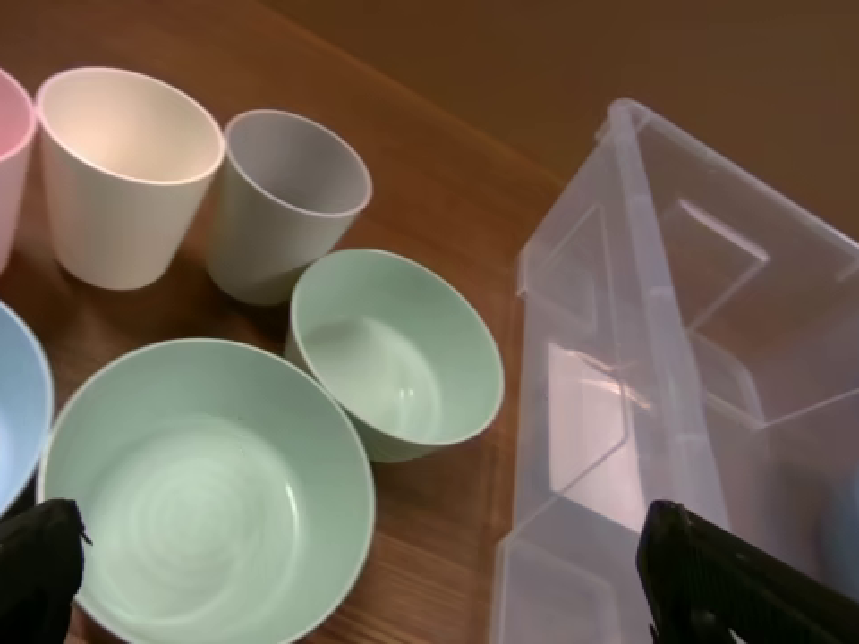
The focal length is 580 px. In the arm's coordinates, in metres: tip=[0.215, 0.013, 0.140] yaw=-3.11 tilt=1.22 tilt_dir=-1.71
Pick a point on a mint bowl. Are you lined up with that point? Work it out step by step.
Mint bowl: pixel (206, 492)
Spot straight below the gripper: below the image
Offset right in the image ≈ -0.001 m
Offset up in the image ≈ 0.073 m
Image right, in the arm's axes = (cos(yaw), sin(yaw)) = (cos(-3.11), sin(-3.11)) = (-1.000, -0.032)
Image up, in the arm's axes = (-sin(yaw), cos(yaw)) = (0.032, -1.000)
Move = offset right · image right + offset up · image up = -0.001 · (-1.000, -0.032) + 0.073 · (0.032, -1.000) = (0.003, -0.073) m
New position = tip + move = (0.215, 0.013) + (0.003, -0.073) = (0.218, -0.060) m
Length of the move = √(0.003² + (-0.073)²) = 0.073 m
Lined up (within 0.02 m)? 0.073 ≥ 0.02, so no
